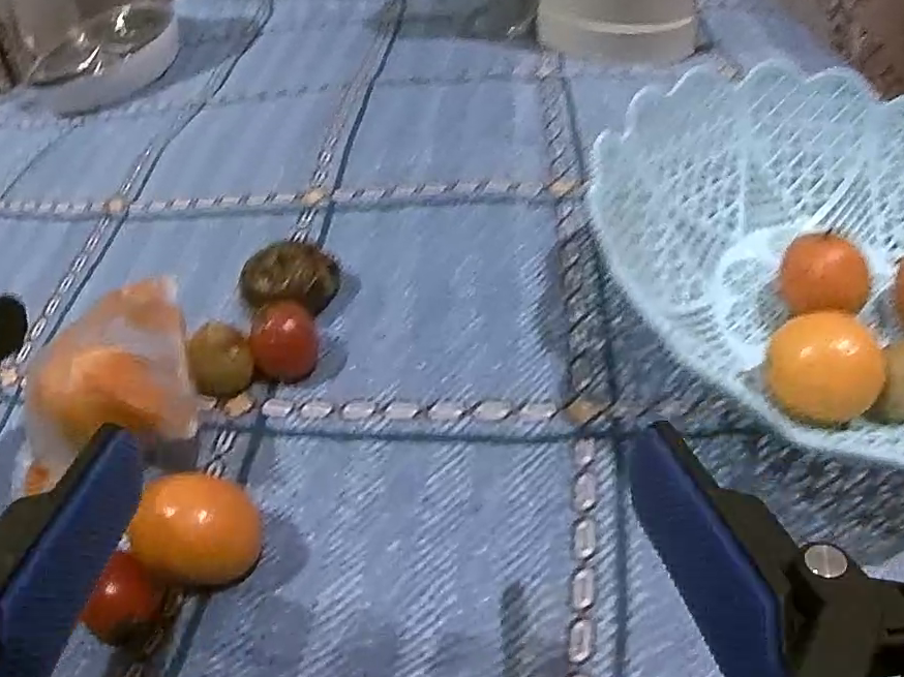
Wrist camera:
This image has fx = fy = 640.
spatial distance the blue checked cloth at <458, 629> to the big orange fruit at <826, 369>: 13.7cm
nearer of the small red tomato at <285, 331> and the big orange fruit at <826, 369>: The big orange fruit
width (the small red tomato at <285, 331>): 2.6cm
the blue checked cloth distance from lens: 15.7cm
